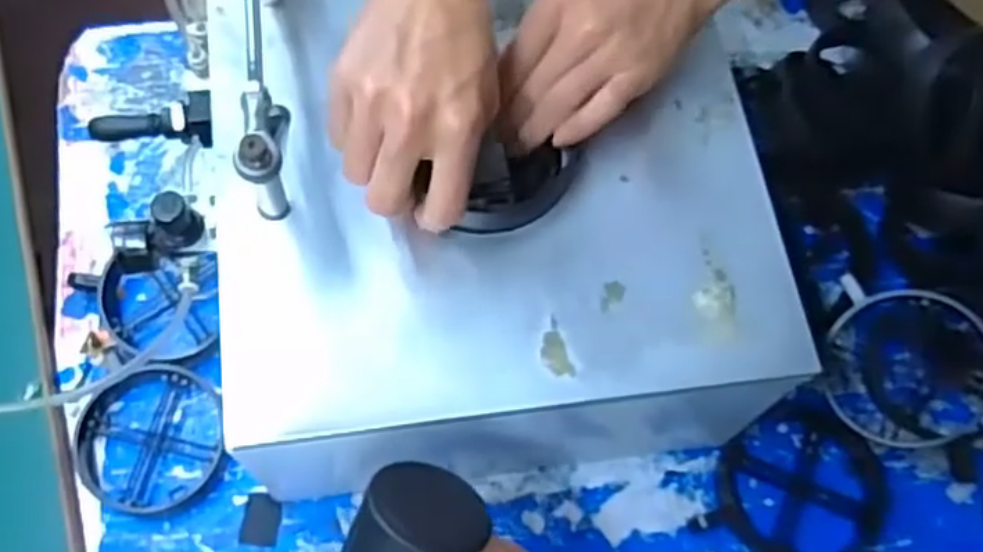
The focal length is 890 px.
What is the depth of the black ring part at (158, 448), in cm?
58.0
